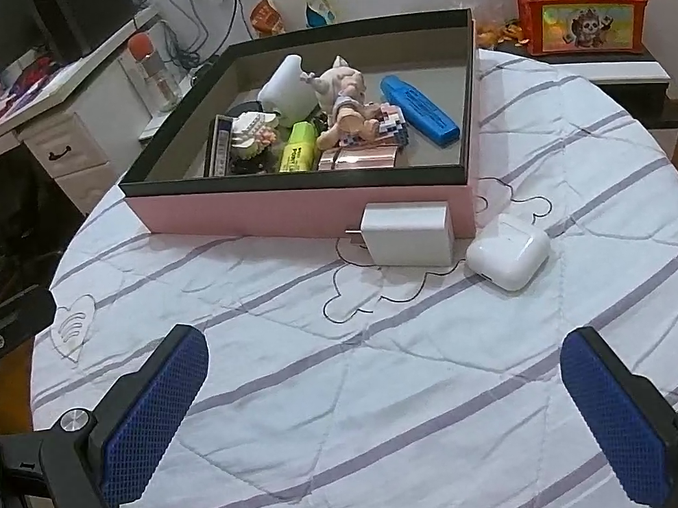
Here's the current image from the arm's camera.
<question>Can you tell whether the small white rounded earbud case is broader than 2.6 cm?</question>
<answer>yes</answer>
<question>For this image, determine the depth of the small white rounded earbud case. Give it in cm. No need to be exact. Leave out the unit.</question>
<answer>23</answer>
